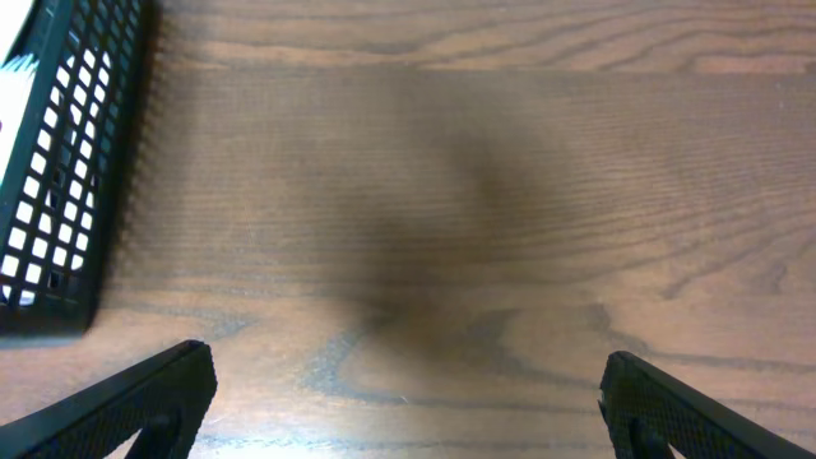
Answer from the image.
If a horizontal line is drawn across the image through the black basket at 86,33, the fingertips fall below it.
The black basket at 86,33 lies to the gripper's left.
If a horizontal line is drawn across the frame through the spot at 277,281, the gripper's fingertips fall below it.
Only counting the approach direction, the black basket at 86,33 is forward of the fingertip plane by 7.0 in.
